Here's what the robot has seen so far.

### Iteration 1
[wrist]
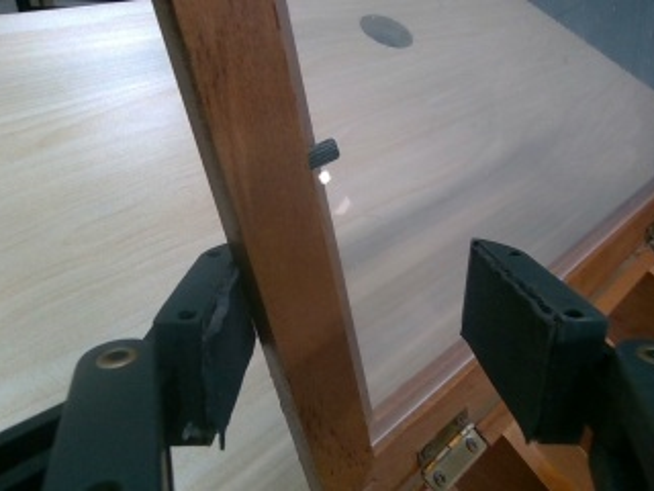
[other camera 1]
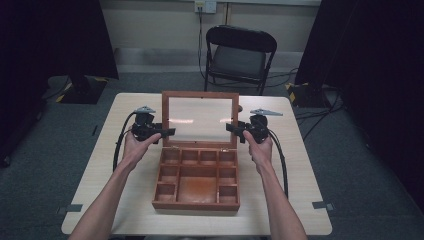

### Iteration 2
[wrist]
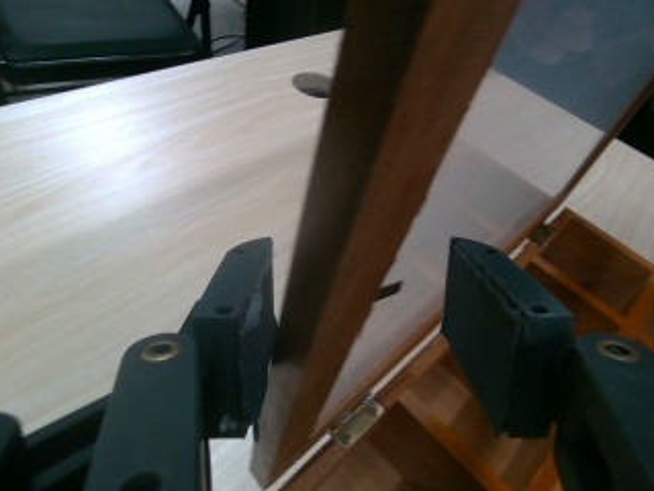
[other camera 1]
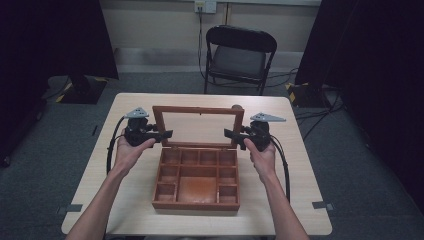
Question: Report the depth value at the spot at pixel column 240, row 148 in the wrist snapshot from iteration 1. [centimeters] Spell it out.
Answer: Seven centimetres

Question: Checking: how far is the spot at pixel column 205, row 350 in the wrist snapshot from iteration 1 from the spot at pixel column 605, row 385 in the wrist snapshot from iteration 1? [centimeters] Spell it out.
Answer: Six centimetres


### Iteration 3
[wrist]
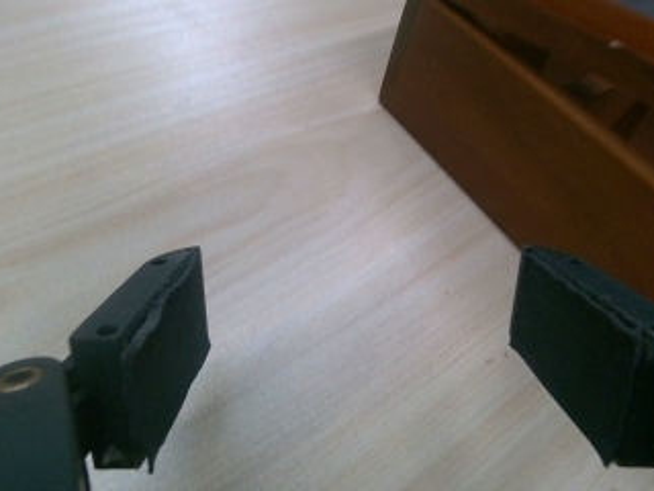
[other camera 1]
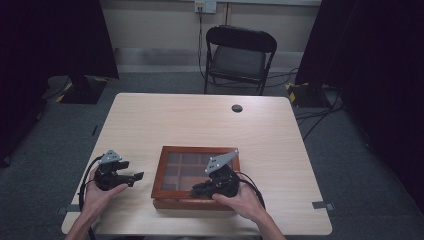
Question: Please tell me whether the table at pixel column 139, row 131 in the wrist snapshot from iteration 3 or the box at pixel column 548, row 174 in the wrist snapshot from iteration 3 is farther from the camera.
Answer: The table

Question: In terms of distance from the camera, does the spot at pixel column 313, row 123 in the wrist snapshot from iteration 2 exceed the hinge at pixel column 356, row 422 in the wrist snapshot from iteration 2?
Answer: Yes

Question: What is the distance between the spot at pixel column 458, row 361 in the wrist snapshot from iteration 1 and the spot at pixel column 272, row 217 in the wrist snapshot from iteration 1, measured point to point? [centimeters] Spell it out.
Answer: Eight centimetres

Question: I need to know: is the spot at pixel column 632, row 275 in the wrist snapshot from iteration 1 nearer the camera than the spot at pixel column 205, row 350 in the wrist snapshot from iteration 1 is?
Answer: No

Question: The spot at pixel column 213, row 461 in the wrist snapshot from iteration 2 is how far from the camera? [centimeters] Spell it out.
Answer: Twenty centimetres

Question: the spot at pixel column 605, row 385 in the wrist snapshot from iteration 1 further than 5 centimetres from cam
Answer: Yes

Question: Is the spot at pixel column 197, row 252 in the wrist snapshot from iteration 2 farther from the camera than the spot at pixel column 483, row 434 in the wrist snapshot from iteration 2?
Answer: Yes

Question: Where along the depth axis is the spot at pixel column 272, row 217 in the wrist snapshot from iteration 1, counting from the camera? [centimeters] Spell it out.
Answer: Eight centimetres

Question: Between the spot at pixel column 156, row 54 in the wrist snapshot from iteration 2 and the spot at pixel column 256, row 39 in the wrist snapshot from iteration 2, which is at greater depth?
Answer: The spot at pixel column 256, row 39 in the wrist snapshot from iteration 2

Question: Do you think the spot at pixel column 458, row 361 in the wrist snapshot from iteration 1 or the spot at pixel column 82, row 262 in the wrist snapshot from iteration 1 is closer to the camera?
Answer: The spot at pixel column 458, row 361 in the wrist snapshot from iteration 1

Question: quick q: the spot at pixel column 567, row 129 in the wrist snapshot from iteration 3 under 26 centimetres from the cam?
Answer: Yes

